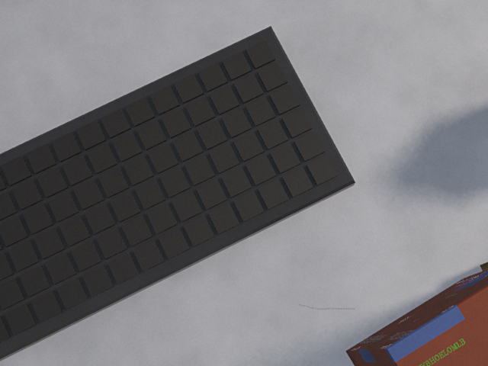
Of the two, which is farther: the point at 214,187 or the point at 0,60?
the point at 0,60

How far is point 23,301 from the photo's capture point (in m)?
0.557

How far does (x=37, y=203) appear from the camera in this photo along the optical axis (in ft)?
1.873

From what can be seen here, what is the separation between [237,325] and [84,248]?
117mm

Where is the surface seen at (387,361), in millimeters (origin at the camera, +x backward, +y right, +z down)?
(-418, 73, 90)

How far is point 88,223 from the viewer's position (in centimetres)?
56.8

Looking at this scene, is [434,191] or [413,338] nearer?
[413,338]

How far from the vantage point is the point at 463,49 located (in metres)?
0.608

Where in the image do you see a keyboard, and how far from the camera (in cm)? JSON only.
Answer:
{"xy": [156, 186], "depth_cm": 57.0}

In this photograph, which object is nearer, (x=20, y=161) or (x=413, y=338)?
(x=413, y=338)

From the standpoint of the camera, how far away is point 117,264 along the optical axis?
55.9 centimetres

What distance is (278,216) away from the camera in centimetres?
56.9

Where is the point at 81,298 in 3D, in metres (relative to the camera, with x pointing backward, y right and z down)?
(-0.554, -0.109, 0.078)

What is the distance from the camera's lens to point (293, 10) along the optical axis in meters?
0.615

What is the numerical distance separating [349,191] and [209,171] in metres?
0.101

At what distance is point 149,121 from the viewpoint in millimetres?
583

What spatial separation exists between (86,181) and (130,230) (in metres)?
0.047

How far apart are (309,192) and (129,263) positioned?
132 millimetres
